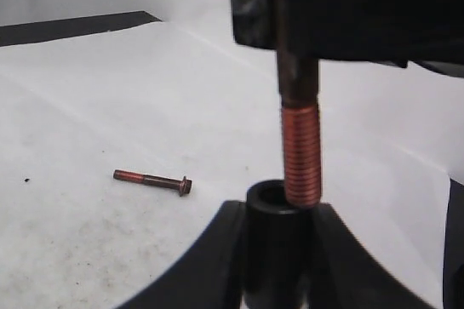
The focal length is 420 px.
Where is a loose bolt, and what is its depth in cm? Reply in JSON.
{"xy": [155, 181], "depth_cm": 41.4}
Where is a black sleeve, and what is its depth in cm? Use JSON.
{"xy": [277, 254], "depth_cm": 10.6}
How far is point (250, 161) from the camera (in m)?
0.518
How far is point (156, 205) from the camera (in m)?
0.396
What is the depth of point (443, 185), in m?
0.663
